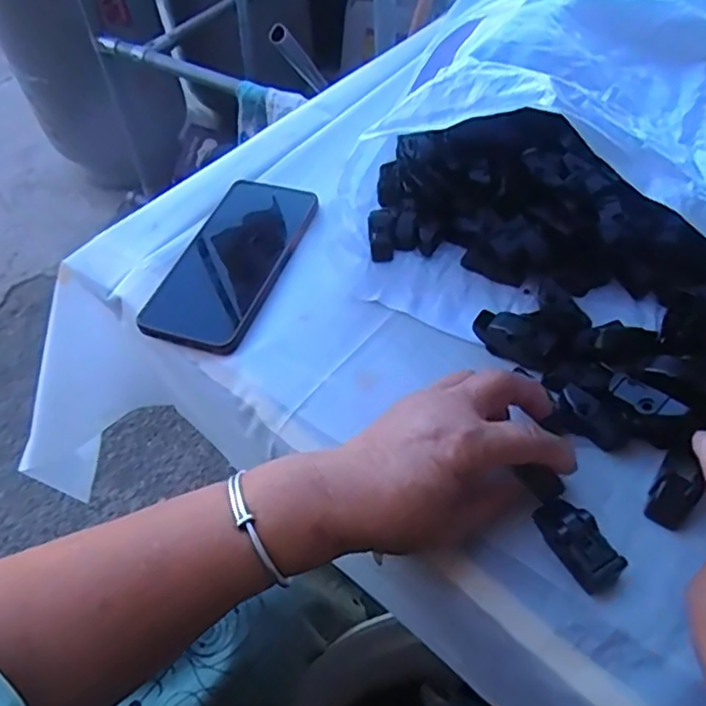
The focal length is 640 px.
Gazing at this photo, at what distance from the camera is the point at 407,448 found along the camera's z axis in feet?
1.037

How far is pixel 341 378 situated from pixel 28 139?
1.453m

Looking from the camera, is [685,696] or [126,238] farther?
[126,238]

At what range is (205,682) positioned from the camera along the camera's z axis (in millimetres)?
396

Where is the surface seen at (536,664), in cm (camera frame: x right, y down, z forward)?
(9.0, 15.4, 31.4)

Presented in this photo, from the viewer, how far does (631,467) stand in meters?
0.373

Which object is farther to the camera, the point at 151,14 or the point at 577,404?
the point at 151,14

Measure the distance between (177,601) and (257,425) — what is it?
133 millimetres

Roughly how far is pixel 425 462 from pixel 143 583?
0.141 m

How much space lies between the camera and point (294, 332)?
0.442 meters

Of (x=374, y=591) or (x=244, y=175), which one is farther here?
(x=244, y=175)

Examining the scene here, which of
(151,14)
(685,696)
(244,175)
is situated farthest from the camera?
(151,14)

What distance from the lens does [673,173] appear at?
0.325m

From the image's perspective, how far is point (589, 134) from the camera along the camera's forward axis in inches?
12.92

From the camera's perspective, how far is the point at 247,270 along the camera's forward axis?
18.75 inches

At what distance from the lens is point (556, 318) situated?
1.392ft

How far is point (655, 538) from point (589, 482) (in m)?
0.044

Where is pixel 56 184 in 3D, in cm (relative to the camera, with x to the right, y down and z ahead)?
(-68.0, -38.8, 146.3)

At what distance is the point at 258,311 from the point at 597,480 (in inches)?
9.79

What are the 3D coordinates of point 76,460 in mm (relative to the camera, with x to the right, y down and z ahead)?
(-244, 95, 562)

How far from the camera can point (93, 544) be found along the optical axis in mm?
305

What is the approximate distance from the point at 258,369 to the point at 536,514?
0.195 m

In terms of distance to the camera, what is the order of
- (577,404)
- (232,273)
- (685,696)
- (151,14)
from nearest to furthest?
(685,696) → (577,404) → (232,273) → (151,14)
